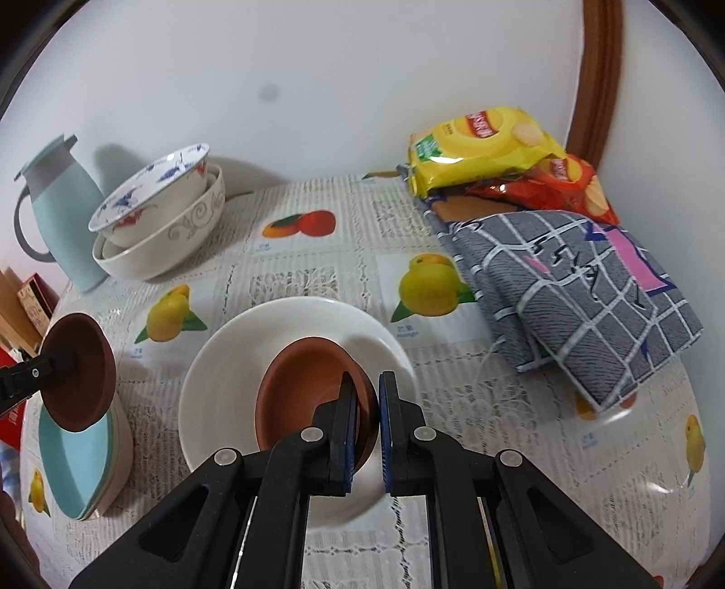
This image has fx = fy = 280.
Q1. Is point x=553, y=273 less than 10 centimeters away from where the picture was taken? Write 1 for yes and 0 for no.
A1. 0

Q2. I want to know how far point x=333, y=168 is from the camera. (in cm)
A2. 37 centimeters

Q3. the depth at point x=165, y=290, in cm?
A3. 24 centimeters

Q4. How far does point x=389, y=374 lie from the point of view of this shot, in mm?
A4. 112 millimeters

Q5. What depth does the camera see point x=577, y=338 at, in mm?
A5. 130 millimeters

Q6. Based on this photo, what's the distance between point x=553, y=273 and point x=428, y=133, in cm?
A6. 21 centimeters

